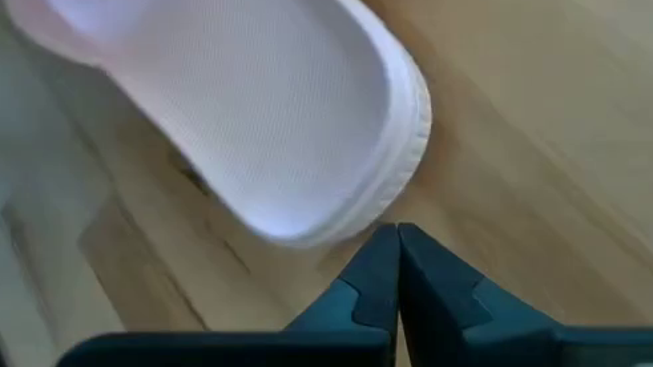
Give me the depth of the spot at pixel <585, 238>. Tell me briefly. Approximately 11.7 cm.
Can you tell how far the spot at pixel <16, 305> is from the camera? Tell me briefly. The camera is 25.7 cm from the spot at pixel <16, 305>.
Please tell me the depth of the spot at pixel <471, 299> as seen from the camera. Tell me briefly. Maybe 6.6 cm.
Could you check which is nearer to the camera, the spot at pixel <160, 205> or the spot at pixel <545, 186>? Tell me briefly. The spot at pixel <545, 186>, I think.
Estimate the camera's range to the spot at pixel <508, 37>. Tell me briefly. That's 12.7 cm.
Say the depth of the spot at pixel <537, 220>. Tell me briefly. The camera is 12.3 cm from the spot at pixel <537, 220>.
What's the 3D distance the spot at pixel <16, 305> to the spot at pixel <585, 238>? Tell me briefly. Estimated: 28.9 cm.
